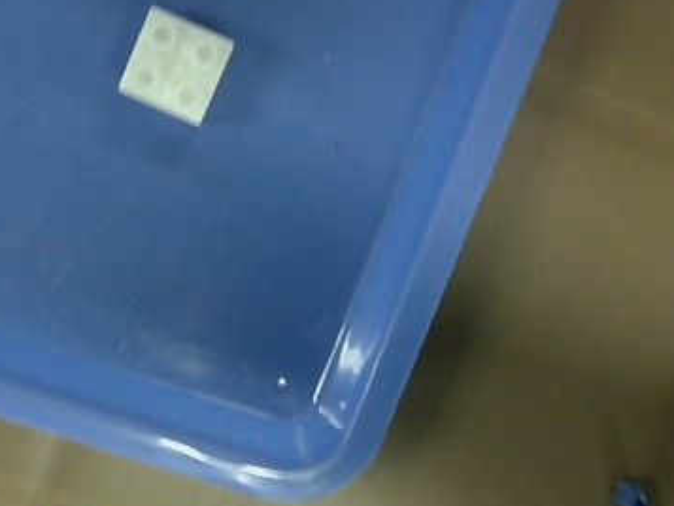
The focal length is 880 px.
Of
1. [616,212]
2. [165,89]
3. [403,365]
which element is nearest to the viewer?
[165,89]

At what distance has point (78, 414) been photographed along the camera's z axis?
31.8 cm

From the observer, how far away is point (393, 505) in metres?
0.371

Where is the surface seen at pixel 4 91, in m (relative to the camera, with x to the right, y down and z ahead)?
(-0.126, -0.061, 0.326)

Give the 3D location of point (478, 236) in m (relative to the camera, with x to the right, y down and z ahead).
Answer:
(0.056, -0.006, 0.356)

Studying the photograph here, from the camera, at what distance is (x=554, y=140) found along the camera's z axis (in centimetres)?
35.3

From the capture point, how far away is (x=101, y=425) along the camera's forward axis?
0.319 metres

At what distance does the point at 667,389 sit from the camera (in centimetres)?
37.5

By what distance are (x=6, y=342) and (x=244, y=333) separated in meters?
0.095

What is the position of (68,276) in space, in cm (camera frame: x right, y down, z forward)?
(-10.6, 0.9, 33.9)

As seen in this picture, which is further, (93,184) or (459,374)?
(459,374)

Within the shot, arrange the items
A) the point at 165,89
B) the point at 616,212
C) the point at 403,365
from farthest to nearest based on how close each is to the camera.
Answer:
the point at 616,212 > the point at 403,365 > the point at 165,89

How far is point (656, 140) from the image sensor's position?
357 mm

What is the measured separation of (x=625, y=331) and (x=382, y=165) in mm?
122

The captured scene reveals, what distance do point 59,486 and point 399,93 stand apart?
0.694 ft

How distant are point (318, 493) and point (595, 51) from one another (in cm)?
19.9

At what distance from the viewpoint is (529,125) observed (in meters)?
0.351

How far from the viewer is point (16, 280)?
33.7 cm

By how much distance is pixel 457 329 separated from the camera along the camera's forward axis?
0.361 metres

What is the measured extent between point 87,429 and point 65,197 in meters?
0.090

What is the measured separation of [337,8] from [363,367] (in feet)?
0.447

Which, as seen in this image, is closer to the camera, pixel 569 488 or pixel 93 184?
pixel 93 184

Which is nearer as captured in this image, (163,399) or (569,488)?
(163,399)
